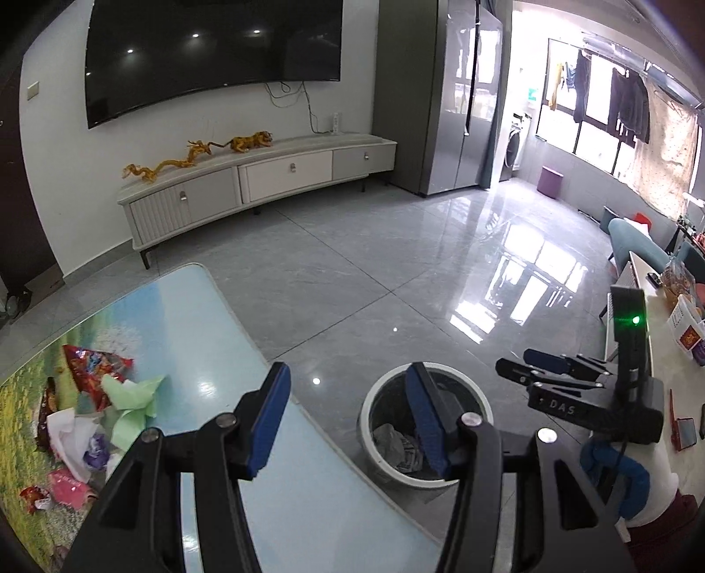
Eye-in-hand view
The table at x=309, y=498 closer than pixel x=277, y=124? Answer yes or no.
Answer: yes
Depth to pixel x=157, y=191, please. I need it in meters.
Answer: ~0.955 m
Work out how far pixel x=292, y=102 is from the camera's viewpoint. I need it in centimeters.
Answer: ~138.2 cm
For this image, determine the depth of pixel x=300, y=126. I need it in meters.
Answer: ~1.523 m
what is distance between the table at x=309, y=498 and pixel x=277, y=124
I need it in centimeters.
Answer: ~181.4 cm
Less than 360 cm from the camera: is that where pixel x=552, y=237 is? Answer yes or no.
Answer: yes
